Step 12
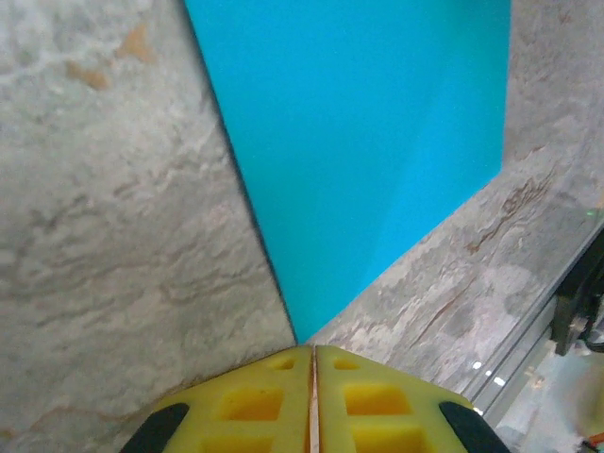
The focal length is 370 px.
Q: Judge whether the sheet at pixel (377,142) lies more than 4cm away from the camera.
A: yes
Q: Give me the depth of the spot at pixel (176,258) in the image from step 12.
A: about 6.3cm
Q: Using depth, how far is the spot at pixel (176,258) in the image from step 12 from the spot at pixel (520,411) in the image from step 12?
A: about 30.7cm
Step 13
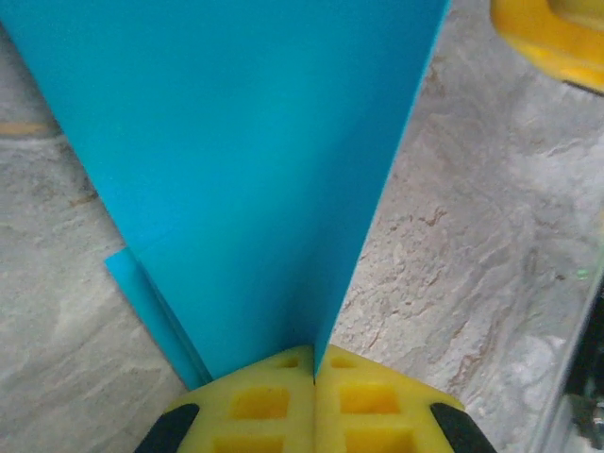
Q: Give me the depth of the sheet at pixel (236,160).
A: about 7.4cm
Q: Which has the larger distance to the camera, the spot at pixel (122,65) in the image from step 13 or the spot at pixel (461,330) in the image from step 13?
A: the spot at pixel (461,330) in the image from step 13
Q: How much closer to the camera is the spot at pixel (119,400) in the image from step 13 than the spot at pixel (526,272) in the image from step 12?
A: 12.0cm
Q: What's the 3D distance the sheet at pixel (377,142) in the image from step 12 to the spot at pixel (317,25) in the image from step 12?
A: about 2.9cm
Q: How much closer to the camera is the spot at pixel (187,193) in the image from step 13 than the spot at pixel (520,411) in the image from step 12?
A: 20.3cm
